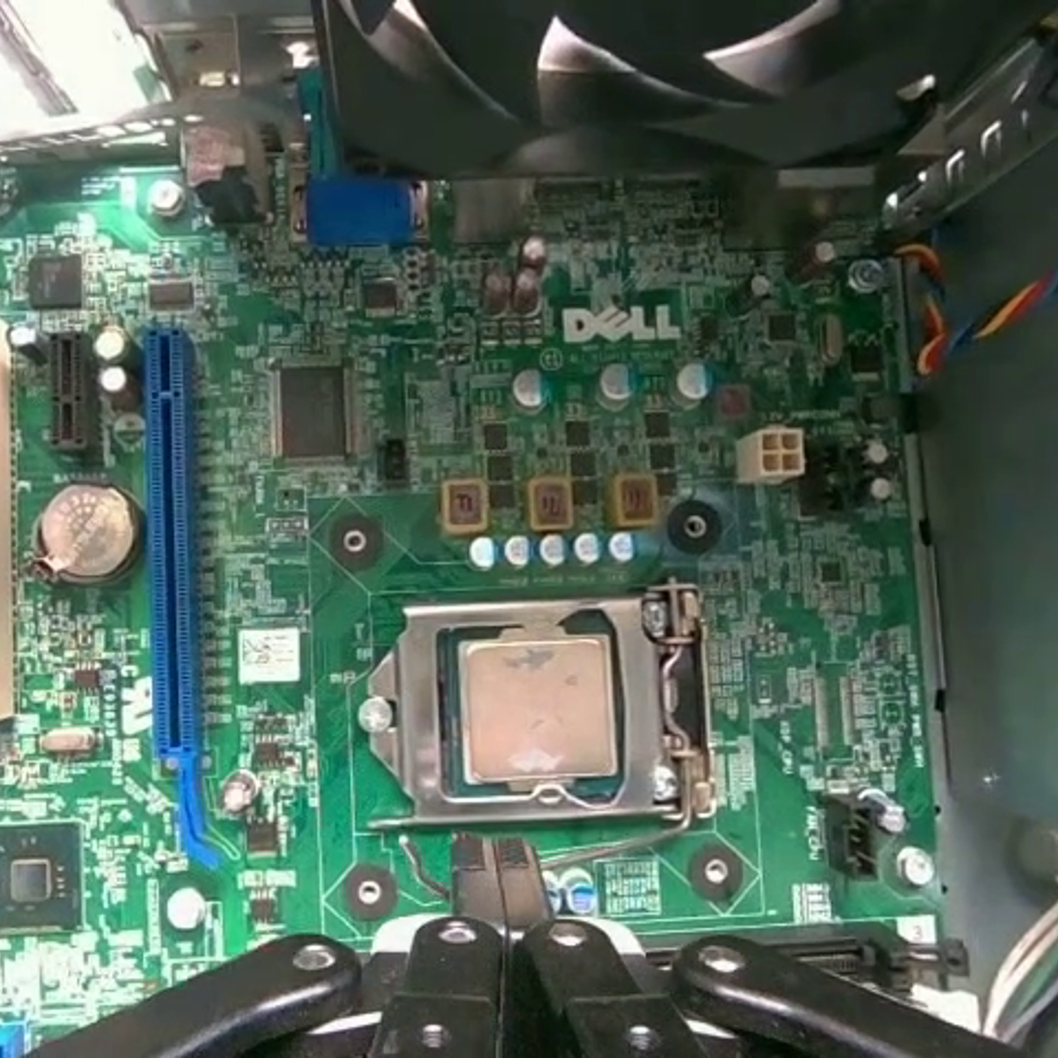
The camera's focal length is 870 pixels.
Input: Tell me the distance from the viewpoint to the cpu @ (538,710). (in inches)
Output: ~7.2 inches
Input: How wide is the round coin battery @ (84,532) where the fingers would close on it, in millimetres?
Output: ~23 millimetres
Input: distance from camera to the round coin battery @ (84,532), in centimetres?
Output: ~18.4 centimetres
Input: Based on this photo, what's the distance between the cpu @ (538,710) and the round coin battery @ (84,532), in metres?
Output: ~0.103 metres
